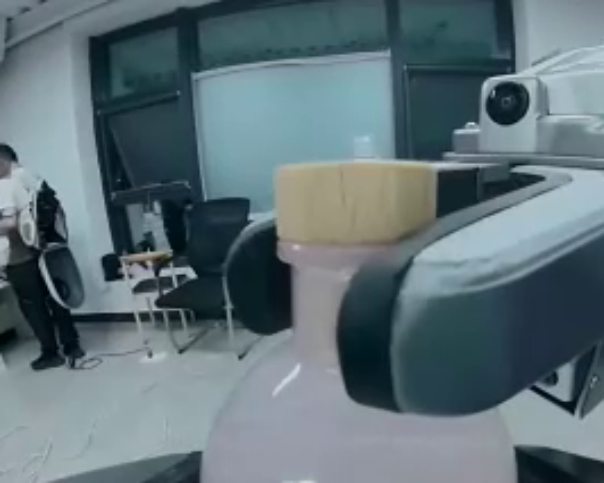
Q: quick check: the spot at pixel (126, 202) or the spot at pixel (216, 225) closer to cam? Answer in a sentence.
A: The spot at pixel (126, 202) and the spot at pixel (216, 225) differ in depth, and the closer of them is the spot at pixel (216, 225).
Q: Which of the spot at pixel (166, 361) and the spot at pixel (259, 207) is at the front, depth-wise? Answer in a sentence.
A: When the spot at pixel (166, 361) and the spot at pixel (259, 207) are compared by distance to the camera, the closer is the spot at pixel (166, 361).
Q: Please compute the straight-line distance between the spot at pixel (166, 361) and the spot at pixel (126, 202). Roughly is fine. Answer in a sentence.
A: The spot at pixel (166, 361) and the spot at pixel (126, 202) sit about 5ft from each other.
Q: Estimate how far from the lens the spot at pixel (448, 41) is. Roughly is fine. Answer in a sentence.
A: The range from the camera to the spot at pixel (448, 41) is 8ft.
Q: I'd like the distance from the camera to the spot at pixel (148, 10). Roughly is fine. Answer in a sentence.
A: The spot at pixel (148, 10) appears at a camera distance of 8ft.
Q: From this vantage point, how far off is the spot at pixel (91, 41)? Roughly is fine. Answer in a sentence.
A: From the viewpoint of this photo, the spot at pixel (91, 41) is 9ft away.
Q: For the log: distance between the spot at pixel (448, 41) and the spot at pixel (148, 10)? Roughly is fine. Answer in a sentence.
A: The 3D distance between the spot at pixel (448, 41) and the spot at pixel (148, 10) comes to 8ft.
